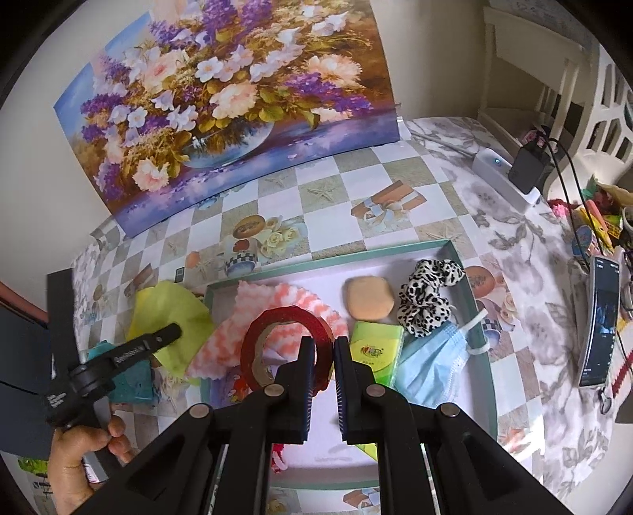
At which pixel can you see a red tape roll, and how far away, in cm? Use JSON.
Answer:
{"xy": [285, 349], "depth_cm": 21.4}

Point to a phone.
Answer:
(601, 321)

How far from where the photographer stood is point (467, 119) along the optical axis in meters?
0.362

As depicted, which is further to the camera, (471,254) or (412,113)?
(412,113)

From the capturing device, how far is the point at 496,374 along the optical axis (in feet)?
0.637

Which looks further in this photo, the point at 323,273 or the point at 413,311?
the point at 323,273

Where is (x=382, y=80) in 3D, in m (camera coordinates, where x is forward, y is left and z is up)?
(0.274, -0.096, 0.308)

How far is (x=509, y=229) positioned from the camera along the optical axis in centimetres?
25.3

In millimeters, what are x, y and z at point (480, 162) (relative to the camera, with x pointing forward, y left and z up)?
(281, -244, 178)

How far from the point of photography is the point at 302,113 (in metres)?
0.312

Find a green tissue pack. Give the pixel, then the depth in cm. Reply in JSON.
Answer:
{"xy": [376, 349], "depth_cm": 20.8}

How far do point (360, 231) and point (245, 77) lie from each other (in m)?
0.292

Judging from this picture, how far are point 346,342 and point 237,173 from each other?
0.368 metres

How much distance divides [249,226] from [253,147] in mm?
136

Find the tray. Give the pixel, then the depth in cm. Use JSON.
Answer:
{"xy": [409, 443], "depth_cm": 5.3}

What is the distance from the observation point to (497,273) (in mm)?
235

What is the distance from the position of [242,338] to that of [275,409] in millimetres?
154

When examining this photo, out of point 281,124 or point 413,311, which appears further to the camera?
point 281,124

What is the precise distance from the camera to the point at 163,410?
0.254m

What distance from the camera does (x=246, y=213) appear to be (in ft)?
1.166

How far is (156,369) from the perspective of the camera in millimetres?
283
